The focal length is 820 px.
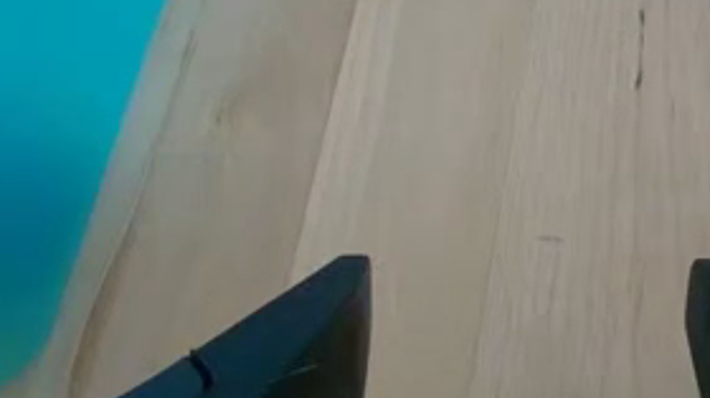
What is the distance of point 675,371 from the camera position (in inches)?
6.19

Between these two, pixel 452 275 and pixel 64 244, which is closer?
pixel 452 275

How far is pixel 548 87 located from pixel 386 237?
0.051 m

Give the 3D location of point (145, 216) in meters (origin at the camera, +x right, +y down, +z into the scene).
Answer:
(-0.052, 0.004, 0.216)

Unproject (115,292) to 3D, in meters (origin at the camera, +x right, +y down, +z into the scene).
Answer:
(-0.058, 0.023, 0.212)

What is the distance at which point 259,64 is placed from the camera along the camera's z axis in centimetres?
21.9

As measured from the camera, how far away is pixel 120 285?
21.2 cm

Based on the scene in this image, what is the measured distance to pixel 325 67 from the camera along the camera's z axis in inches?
8.32

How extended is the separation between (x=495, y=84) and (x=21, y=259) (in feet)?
0.384

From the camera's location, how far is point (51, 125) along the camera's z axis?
201mm

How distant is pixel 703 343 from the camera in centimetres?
9.8

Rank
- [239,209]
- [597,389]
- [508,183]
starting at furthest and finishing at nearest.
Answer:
[239,209] > [508,183] > [597,389]

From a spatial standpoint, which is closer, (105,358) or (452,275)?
(452,275)

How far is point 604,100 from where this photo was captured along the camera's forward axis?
180 millimetres

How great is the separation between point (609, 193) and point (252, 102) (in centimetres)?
9.5

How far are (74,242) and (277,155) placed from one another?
5.6 centimetres

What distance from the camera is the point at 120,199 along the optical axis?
22.1 centimetres
